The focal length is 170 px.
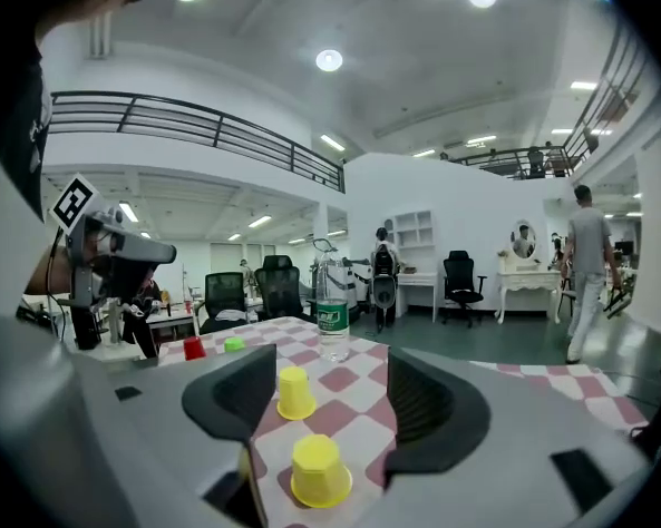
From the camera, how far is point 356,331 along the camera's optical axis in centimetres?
238.1

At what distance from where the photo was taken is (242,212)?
4.087 m

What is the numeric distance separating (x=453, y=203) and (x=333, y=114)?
419.2cm

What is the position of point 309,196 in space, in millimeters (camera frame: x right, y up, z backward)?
(-425, 1360, -3254)

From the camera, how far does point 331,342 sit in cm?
41.6

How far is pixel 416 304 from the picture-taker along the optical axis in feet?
10.096

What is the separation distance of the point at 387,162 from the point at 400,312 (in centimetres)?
312.6

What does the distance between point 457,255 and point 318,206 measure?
2.828 metres

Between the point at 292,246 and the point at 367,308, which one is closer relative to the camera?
the point at 367,308

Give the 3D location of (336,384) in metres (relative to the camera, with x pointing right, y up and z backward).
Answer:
(0.013, -0.266, -0.323)

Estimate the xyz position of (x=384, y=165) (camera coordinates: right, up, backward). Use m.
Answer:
(1.174, 2.170, -3.324)

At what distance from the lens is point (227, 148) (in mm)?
2285

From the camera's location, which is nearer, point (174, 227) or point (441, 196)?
point (441, 196)

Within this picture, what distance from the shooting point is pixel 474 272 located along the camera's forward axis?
2.317 m

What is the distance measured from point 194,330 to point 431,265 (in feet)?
12.732

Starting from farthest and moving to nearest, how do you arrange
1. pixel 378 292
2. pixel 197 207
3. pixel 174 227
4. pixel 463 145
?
pixel 463 145 > pixel 174 227 > pixel 197 207 > pixel 378 292

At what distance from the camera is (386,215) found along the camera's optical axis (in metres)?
3.349

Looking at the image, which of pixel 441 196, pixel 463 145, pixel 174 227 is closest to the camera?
pixel 441 196

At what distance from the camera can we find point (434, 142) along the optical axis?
5.395 m

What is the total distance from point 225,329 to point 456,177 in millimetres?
4072

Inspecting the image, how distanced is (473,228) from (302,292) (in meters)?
3.097

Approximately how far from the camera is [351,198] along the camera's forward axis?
3959 mm
